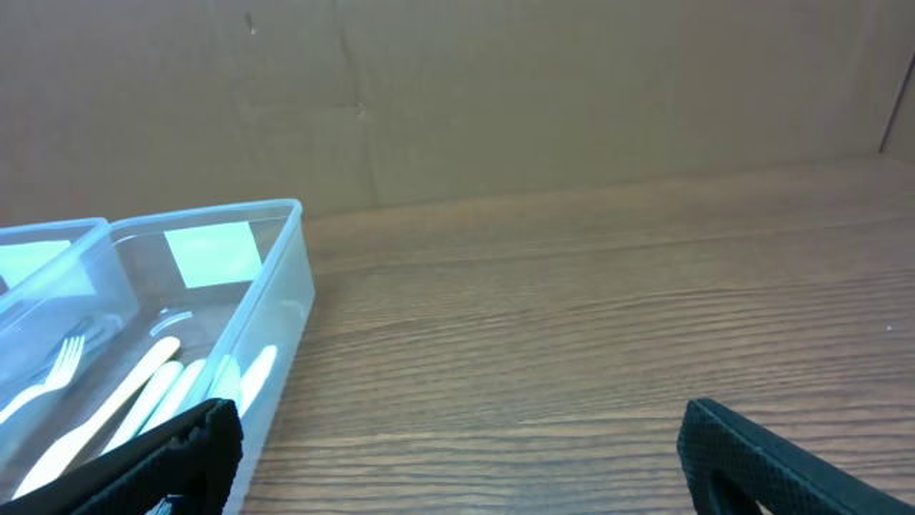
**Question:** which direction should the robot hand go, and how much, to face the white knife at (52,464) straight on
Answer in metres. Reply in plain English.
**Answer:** For the TCP to aim directly at the white knife at (52,464), the required in-plane correction is 0.269 meters left and 0.183 meters down.

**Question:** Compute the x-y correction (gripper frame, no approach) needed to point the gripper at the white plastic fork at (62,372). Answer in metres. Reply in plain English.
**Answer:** To line the gripper up with the white plastic fork at (62,372) in its own frame, it should move 0.328 meters left and 0.177 meters down.

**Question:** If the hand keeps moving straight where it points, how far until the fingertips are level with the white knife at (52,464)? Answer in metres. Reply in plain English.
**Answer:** The forward offset of the white knife at (52,464) from the gripper's fingertips along the gripper's axis is 0.148 meters.

